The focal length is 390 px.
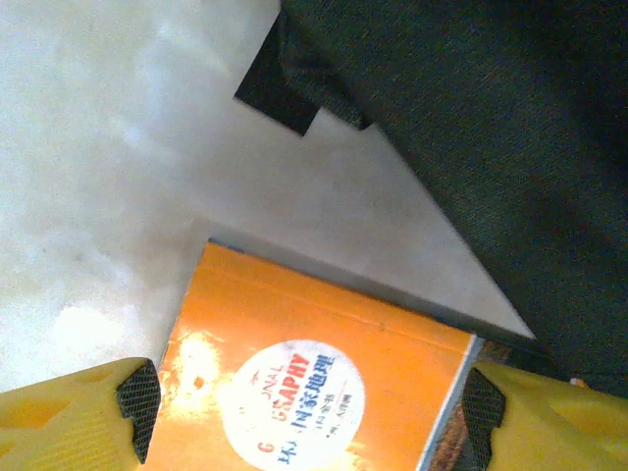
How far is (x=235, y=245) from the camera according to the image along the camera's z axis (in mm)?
131

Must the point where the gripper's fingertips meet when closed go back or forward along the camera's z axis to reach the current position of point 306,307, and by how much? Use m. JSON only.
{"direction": "forward", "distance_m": 0.039}

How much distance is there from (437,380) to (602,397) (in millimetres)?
78

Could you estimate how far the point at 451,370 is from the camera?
146 millimetres

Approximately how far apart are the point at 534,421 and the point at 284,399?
89mm

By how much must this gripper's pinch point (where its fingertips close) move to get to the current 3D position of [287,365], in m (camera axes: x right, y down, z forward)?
(-0.008, 0.010, 0.041)

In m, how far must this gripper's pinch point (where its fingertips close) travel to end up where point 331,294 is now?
0.043

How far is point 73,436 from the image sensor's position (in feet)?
0.205

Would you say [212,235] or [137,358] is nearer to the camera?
[137,358]

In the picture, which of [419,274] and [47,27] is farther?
[419,274]

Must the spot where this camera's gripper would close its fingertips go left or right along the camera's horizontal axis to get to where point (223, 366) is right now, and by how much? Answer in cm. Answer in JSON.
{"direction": "left", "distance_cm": 3.0}

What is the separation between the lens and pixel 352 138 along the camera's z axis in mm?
134

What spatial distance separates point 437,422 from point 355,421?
33 millimetres

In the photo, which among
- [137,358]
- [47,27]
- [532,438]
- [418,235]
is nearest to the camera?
[532,438]

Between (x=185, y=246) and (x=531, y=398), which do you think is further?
(x=185, y=246)

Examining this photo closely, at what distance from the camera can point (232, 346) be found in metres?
0.130

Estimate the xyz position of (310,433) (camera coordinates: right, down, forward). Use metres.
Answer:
(0.001, 0.072, 0.142)

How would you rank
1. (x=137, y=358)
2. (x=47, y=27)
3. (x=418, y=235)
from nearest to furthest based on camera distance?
1. (x=137, y=358)
2. (x=47, y=27)
3. (x=418, y=235)

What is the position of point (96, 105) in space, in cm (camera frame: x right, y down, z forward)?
(-6.5, -4.1, 11.7)

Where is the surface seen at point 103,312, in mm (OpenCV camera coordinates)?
(-67, 24, 126)

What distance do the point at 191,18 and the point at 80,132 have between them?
0.049m

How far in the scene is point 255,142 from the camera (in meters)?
0.128

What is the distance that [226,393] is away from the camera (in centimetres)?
13.3

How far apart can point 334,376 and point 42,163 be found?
118 mm

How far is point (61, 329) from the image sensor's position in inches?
4.89

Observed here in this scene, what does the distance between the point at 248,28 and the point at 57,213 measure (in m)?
0.084

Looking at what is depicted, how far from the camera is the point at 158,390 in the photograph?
0.316 feet
